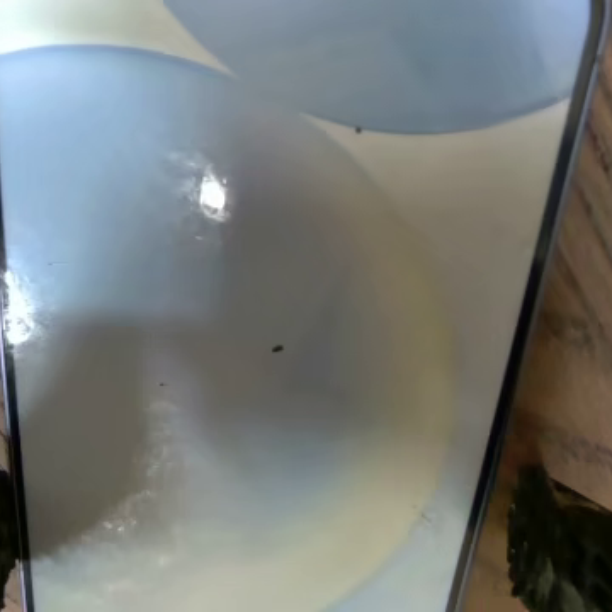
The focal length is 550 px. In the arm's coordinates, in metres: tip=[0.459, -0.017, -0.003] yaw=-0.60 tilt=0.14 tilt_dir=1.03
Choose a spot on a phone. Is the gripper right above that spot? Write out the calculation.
Phone: at (277, 164)
Where the gripper would land: (268, 502)
Offset right in the image ≈ 0.001 m
Offset up in the image ≈ 0.057 m
Image right, in the arm's axes = (cos(yaw), sin(yaw)) = (cos(-0.60), sin(-0.60)) = (0.825, -0.565)
Image up, in the arm's axes = (-sin(yaw), cos(yaw)) = (0.565, 0.825)
Move = offset right × image right + offset up × image up = 0.001 × (0.825, -0.565) + 0.057 × (0.565, 0.825) = (0.033, 0.046) m
Target = tip + move = (0.459, -0.017) + (0.033, 0.046) = (0.492, 0.029) m
Length of the move = √(0.033² + 0.046²) = 0.057 m
Lined up (within 0.02 m)? 0.057 ≥ 0.02, so no
